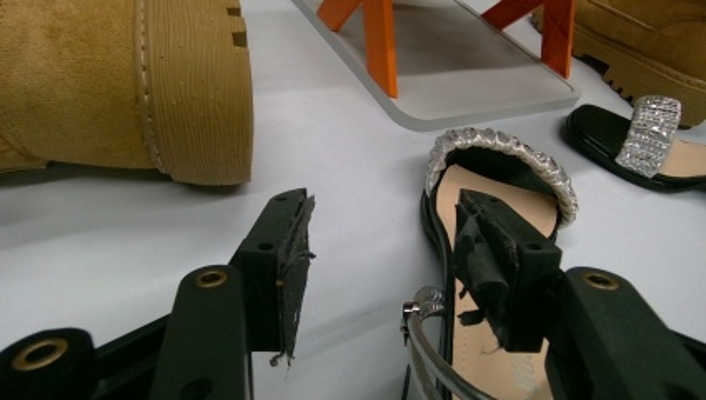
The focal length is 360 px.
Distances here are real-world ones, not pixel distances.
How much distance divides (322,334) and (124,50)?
14.7 cm

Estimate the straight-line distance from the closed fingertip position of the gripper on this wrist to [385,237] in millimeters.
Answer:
98

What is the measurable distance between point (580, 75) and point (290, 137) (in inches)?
15.60

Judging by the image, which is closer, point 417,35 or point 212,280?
point 212,280

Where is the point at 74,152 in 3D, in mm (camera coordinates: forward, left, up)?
(160, 125, 21)

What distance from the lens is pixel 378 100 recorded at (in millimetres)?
298

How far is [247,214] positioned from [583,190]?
25.7 centimetres

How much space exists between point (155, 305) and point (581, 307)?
6.31 inches

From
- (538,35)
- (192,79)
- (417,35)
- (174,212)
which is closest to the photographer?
(192,79)

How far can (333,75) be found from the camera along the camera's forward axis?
1.027 feet

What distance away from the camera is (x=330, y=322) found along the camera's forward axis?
0.170 metres

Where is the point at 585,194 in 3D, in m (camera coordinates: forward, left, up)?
(0.282, -0.183, 0.005)

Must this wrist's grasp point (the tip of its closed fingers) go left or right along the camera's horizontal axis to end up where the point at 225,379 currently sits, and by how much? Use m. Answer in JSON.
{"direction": "left", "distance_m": 0.026}

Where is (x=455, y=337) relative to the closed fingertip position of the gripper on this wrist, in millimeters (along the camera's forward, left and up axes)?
(5, -24, -37)

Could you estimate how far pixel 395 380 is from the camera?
159 mm

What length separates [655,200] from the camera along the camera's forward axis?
29.9cm

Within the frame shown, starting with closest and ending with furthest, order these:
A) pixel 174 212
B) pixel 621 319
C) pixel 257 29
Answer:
pixel 621 319
pixel 174 212
pixel 257 29

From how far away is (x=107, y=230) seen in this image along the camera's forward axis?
17.4 centimetres

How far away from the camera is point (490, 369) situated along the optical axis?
4.72 inches

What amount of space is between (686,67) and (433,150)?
13.67 inches

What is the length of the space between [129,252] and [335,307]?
0.332ft

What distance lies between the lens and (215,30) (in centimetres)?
15.3

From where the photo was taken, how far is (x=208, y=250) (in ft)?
0.590

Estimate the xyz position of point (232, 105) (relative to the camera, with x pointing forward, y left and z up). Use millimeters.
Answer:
(152, 51, 40)

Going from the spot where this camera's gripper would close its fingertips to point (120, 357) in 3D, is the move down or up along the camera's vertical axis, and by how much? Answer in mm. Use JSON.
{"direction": "down", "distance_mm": 20}

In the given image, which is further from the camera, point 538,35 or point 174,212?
point 538,35

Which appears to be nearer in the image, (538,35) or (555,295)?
(555,295)
